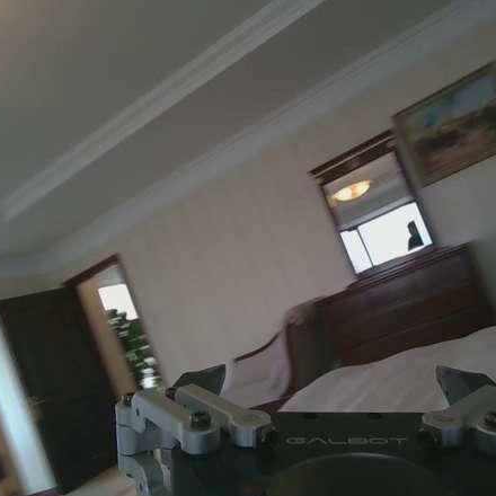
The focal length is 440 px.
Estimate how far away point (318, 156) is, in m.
3.691
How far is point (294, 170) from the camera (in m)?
3.783
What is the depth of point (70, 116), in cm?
287.1
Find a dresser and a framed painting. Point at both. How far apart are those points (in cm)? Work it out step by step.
Dresser: pixel (406, 310), depth ≈ 305.5 cm
Framed painting: pixel (458, 121), depth ≈ 325.3 cm
Offset across the image ≈ 145.1 cm
Depth offset = 325.3 - 305.5 = 19.8 cm
Total distance = √(offset across the image² + depth offset²) = √(145.1² + 19.8²) = 146.4 cm
